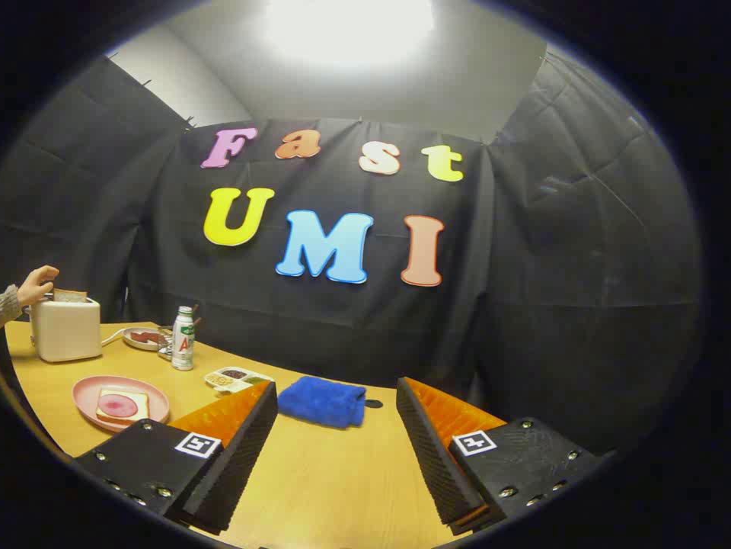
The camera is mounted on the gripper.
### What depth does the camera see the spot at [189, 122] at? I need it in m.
roughly 0.89 m

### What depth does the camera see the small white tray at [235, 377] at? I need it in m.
roughly 0.52 m

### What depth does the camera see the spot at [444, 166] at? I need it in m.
roughly 0.91 m

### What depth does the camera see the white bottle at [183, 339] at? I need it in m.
roughly 0.49 m

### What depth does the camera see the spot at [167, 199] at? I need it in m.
roughly 0.86 m

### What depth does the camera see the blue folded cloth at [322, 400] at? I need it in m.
roughly 0.43 m

